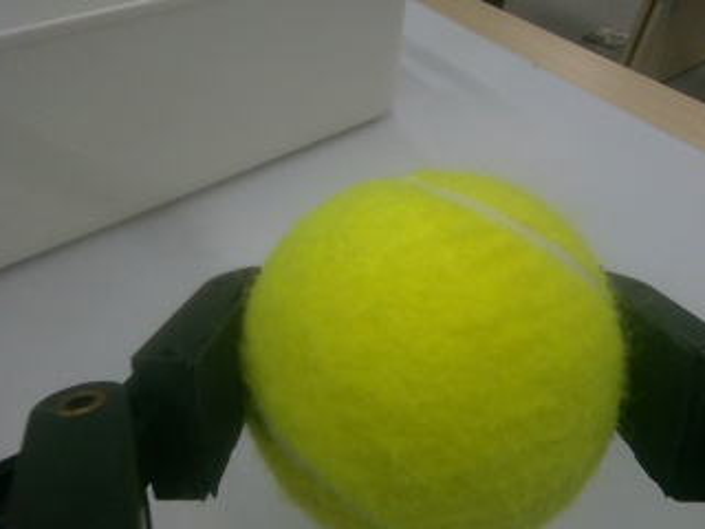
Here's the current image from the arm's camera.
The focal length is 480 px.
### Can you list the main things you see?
I can see a yellow-green tennis ball, dark gripper fingers, and a white box or bin.

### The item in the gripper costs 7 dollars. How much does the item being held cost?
It costs 7 dollars.

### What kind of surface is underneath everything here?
It is a smooth, pale tabletop with a light wood-coloured edge.

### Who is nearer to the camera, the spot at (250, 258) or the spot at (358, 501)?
the spot at (358, 501)

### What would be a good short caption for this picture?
A firm grip on a bright, fuzzy ball.

